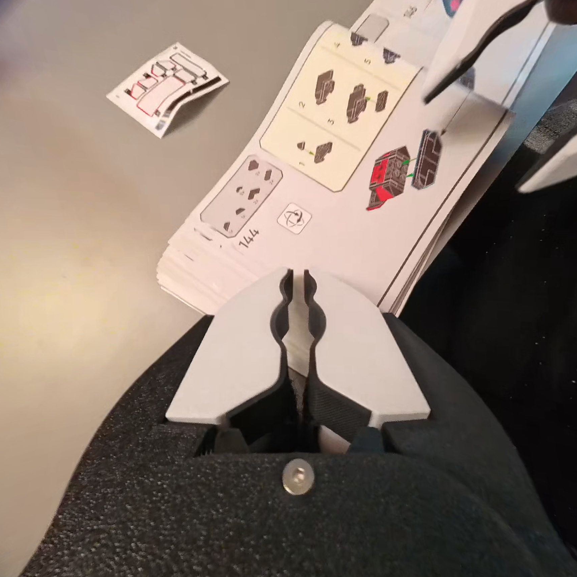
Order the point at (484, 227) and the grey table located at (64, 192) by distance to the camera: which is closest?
the grey table located at (64, 192)

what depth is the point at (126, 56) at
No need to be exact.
20 cm

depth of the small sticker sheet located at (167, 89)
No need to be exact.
19 cm

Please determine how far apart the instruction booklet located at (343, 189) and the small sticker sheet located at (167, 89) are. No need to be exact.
14 cm

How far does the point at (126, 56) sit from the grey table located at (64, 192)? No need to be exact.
11 cm

